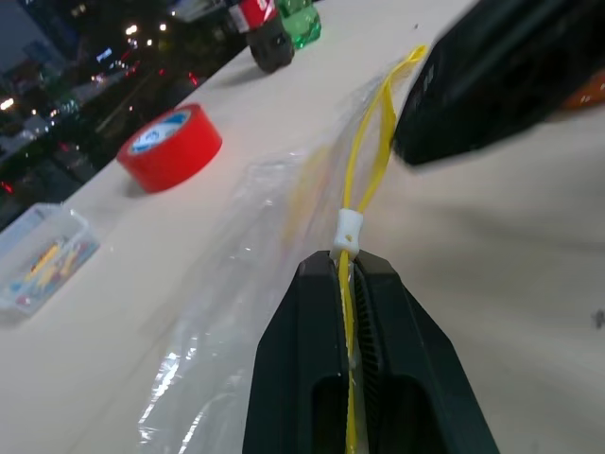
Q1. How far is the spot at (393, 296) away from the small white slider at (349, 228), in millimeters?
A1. approx. 25 mm

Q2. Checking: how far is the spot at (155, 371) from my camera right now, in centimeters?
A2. approx. 21.0 cm

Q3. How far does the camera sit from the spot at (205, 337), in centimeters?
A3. approx. 21.2 cm

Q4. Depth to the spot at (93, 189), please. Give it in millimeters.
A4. approx. 508 mm

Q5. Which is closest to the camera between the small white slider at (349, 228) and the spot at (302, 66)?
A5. the small white slider at (349, 228)

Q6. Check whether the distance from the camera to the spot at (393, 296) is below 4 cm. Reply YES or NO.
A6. NO

